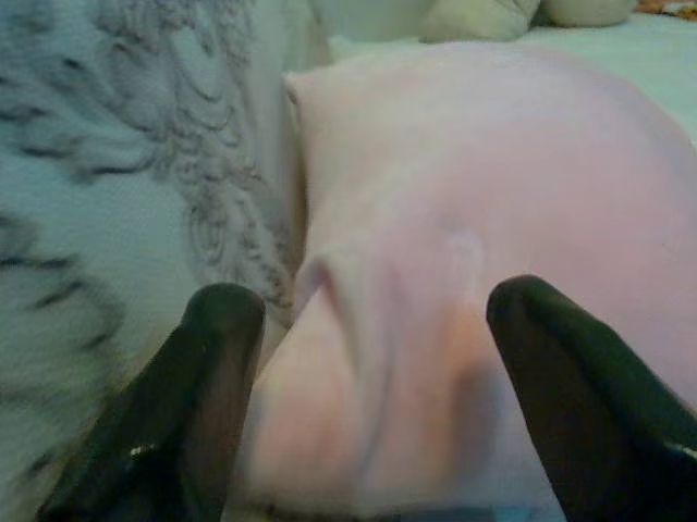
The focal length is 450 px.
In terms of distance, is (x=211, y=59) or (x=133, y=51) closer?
(x=133, y=51)

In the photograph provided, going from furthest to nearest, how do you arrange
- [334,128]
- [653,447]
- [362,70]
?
[362,70] > [334,128] > [653,447]

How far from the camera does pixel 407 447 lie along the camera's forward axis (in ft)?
0.40

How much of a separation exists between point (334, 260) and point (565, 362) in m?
0.08

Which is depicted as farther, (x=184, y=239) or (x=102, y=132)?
(x=184, y=239)

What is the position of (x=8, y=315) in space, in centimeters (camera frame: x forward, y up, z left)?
(7.4, -0.9, 5.8)

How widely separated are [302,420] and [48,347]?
63 millimetres

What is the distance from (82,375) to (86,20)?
0.08m

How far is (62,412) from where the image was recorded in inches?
3.13

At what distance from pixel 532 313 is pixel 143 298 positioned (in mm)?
85

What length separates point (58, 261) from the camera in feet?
0.27

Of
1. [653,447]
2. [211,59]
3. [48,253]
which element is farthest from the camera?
[211,59]

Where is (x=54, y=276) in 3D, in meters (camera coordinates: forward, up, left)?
(0.082, -0.003, 0.056)

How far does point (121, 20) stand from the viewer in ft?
0.35

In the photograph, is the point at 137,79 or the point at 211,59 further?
the point at 211,59

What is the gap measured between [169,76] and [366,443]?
121 mm

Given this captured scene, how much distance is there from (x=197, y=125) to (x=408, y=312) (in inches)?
3.67

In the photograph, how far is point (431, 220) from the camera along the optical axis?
0.502 feet

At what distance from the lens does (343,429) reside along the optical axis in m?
0.12

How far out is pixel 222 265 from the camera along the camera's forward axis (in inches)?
5.73

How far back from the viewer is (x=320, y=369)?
123mm

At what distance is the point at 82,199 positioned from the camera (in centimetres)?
9.1

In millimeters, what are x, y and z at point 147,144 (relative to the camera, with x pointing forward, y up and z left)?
(113, 30, 53)
